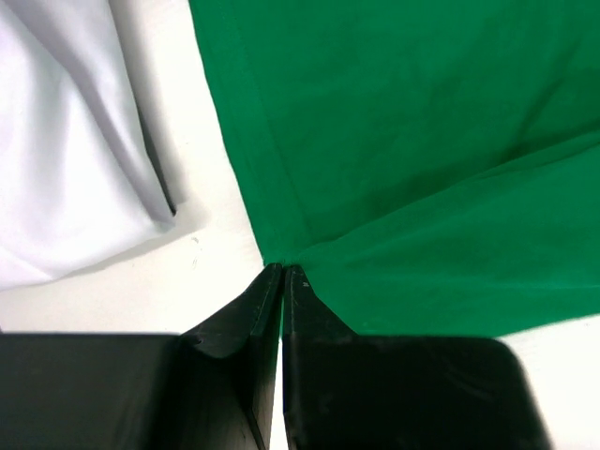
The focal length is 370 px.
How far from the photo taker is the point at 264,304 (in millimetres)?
99

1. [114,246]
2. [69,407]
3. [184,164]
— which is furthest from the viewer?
[184,164]

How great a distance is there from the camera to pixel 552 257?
194 mm

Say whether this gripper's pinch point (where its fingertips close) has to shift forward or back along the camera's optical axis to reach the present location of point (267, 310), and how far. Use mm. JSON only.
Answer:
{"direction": "back", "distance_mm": 55}

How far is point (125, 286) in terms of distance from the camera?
0.842 feet

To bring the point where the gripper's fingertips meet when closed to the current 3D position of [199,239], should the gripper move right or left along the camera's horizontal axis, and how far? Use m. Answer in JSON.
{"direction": "left", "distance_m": 0.057}

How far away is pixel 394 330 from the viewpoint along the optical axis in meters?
0.23

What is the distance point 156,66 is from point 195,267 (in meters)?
0.13

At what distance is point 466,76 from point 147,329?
0.26 metres

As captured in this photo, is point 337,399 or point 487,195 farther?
point 487,195

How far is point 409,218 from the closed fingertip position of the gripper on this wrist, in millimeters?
90

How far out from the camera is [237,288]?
9.48 inches

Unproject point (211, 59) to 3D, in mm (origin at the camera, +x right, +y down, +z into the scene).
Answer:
(-49, -98, 208)

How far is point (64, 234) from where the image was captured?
0.654 ft

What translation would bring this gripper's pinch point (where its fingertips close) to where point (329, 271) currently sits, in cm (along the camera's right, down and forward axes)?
(2.5, 0.7, 6.6)

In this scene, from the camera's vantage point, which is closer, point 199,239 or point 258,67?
point 258,67

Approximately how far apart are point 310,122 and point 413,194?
0.230 feet

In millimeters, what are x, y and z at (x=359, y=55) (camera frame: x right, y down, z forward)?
(33, -92, 191)

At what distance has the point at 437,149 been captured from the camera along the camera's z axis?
19.6 centimetres

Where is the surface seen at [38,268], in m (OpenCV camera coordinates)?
(-0.152, 0.022, 0.213)

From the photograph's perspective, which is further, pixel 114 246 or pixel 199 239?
pixel 199 239

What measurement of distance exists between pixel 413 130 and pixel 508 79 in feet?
0.17

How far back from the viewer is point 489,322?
0.701 feet

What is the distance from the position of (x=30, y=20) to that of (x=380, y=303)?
242mm

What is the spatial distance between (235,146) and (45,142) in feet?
0.32

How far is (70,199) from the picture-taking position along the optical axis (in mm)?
193

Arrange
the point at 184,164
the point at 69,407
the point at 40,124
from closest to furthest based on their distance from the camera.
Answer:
the point at 69,407 → the point at 40,124 → the point at 184,164
